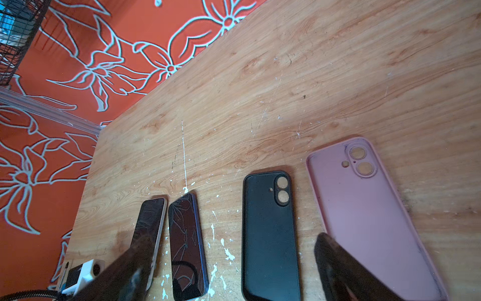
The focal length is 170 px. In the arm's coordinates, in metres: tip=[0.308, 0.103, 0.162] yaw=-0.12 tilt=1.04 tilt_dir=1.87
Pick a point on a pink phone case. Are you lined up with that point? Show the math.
Pink phone case: pixel (366, 220)
Going straight down, the gripper lands at: (302, 235)
Offset right in the image ~ 0.068 m
Offset up in the image ~ 0.014 m
Image right, in the arm's axes = (cos(yaw), sin(yaw)) = (cos(-0.12), sin(-0.12)) = (0.993, -0.120)
Image up, in the arm's axes = (-sin(yaw), cos(yaw)) = (0.120, 0.993)
Move = offset right * image right + offset up * image up = 0.068 * (0.993, -0.120) + 0.014 * (0.120, 0.993) = (0.069, 0.006) m
Goal = tip + move = (0.308, 0.103) + (0.069, 0.006) = (0.377, 0.109) m
Distance to move = sqrt(0.069**2 + 0.006**2) = 0.069 m
Lined up (within 0.02 m)? 0.069 >= 0.02, so no
